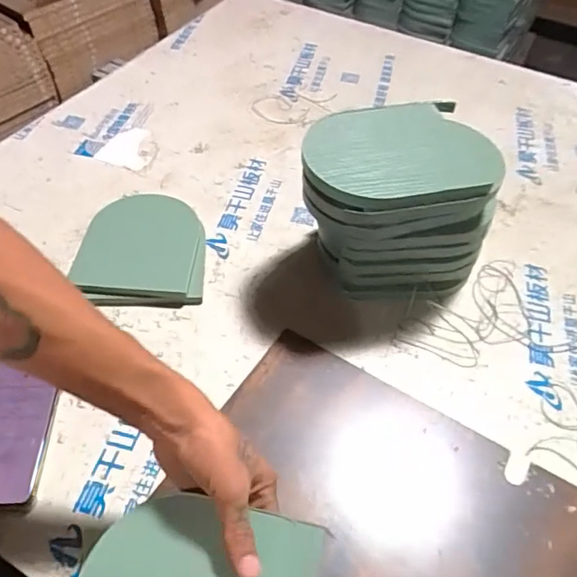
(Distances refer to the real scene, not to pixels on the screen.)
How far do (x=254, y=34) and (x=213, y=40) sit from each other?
8.5 cm

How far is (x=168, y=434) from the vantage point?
1.331 ft

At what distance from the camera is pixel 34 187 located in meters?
0.796

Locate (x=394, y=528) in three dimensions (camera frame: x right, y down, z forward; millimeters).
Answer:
(99, 225, 509)

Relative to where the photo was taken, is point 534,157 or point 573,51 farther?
point 573,51

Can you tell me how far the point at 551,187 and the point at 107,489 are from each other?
0.750 metres

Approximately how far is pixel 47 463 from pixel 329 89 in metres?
0.768

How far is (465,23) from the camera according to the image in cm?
163.5

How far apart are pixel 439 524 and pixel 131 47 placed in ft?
4.466

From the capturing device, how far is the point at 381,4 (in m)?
1.694

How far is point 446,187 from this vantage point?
0.531 m

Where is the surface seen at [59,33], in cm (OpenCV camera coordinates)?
(-55.3, -61.6, 130.9)

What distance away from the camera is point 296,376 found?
2.004 feet

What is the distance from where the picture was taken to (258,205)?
2.596ft

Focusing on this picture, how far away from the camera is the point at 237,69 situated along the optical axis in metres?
1.037

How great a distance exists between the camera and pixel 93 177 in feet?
2.717

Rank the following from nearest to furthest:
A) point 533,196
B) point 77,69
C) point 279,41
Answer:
1. point 533,196
2. point 279,41
3. point 77,69

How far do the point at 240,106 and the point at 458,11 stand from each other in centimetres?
101.0

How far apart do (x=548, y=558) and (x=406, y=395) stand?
196 mm

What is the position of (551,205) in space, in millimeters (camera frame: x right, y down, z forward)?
(397, -126, 817)

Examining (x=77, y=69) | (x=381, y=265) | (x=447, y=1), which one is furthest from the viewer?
(x=447, y=1)

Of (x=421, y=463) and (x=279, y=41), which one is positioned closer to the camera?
(x=421, y=463)

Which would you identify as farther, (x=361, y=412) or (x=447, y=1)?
(x=447, y=1)
